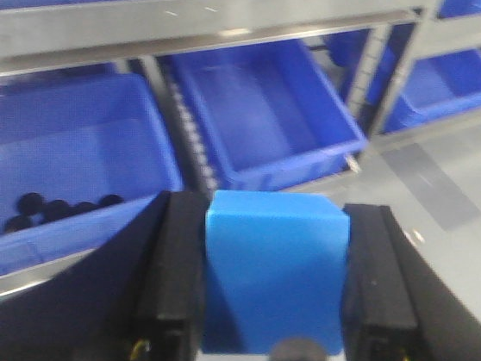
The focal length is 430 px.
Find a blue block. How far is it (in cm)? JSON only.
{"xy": [276, 270], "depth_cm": 10.7}
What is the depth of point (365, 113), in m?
1.30
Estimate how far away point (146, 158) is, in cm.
103.3
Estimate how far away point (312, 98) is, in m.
1.12
